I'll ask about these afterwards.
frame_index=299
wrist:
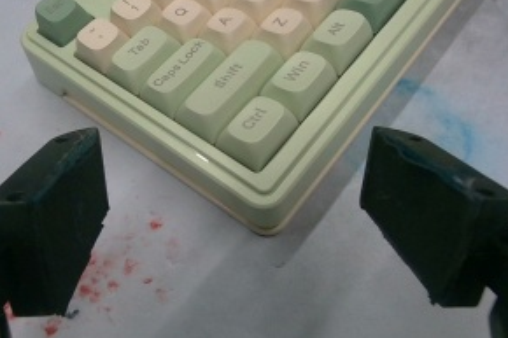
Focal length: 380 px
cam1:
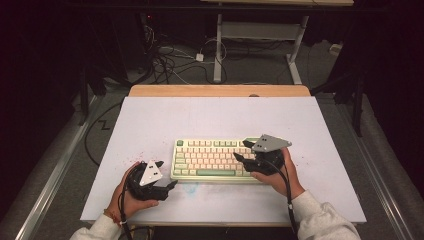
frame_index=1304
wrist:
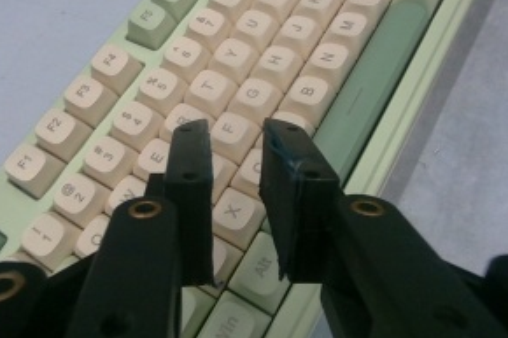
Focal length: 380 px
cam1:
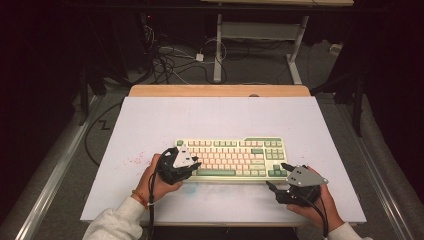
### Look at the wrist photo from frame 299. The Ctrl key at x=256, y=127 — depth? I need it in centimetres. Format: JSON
{"result_cm": 11.9}

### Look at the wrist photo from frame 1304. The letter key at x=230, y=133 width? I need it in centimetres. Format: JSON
{"result_cm": 1.6}

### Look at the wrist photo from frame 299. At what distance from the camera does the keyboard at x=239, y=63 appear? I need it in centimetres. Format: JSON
{"result_cm": 13.3}

